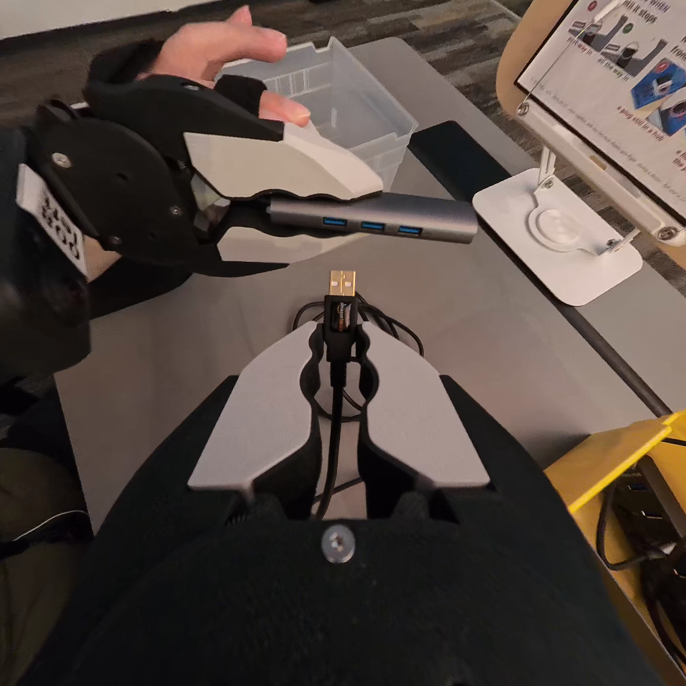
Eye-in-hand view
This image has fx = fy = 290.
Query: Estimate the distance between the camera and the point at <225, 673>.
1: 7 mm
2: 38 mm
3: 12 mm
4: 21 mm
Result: 2
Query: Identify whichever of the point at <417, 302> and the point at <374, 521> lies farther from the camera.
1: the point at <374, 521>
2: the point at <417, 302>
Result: 2
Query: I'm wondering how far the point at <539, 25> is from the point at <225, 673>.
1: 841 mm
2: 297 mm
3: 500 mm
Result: 3
